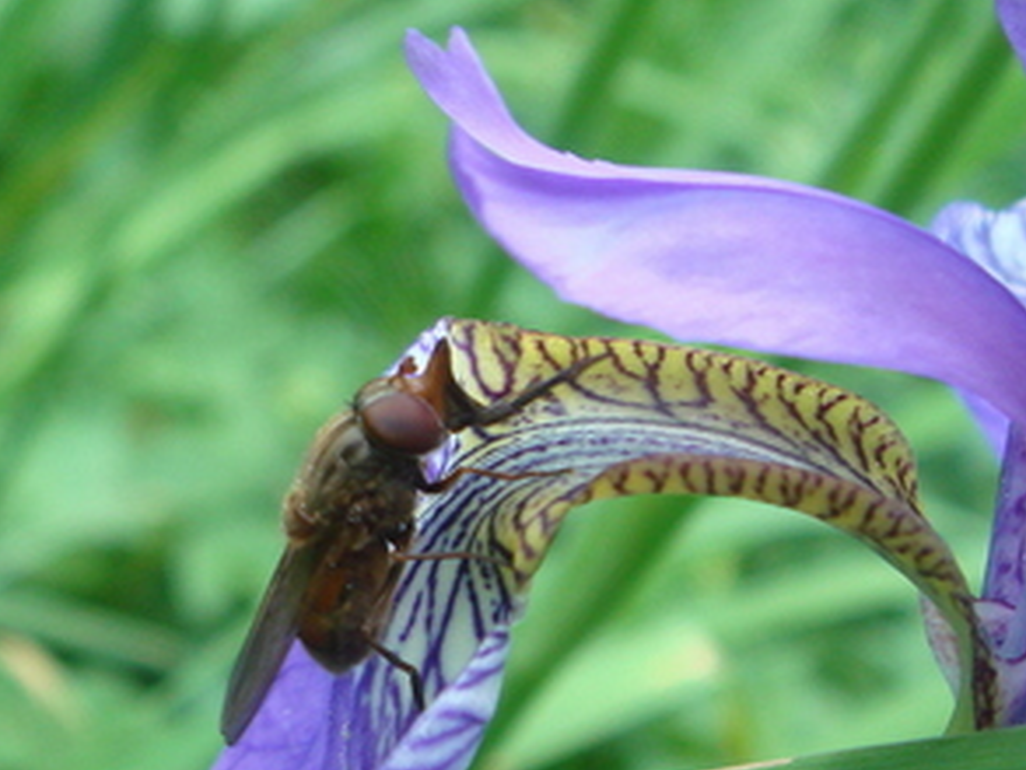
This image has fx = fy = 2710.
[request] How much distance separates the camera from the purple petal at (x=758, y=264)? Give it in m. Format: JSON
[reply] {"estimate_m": 0.054}
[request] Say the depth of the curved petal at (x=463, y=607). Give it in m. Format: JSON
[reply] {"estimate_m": 0.063}
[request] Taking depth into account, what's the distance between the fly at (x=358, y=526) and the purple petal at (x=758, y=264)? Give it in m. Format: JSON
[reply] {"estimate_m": 0.013}
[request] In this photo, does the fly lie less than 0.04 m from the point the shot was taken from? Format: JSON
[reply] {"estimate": false}
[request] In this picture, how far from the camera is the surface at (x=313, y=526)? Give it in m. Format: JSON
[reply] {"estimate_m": 0.063}
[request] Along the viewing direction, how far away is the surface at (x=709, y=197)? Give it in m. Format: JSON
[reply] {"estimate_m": 0.055}
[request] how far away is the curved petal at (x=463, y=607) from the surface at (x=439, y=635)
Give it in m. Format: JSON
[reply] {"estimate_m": 0.001}
